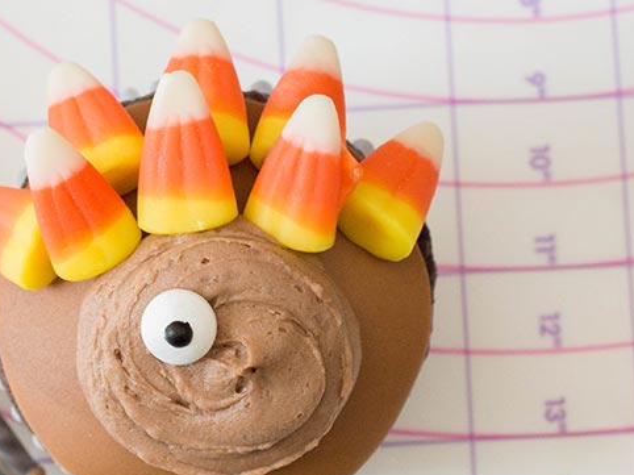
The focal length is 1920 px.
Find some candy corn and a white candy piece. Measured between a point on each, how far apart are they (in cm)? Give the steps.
Candy corn: at (183, 163), depth ≈ 26.4 cm
White candy piece: at (179, 326), depth ≈ 25.3 cm
Difference in the image plane ≈ 2.2 cm
Depth difference = 26.4 − 25.3 = 1.1 cm
Distance = √(difference in the image plane² + depth difference²) = √(2.2² + 1.1²) = 2.5 cm
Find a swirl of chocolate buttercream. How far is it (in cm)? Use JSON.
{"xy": [242, 366], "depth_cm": 25.9}
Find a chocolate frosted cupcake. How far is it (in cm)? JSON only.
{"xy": [209, 286], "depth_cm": 26.0}
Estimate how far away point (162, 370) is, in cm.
26.2
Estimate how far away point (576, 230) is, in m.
0.338
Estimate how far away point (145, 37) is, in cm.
33.6
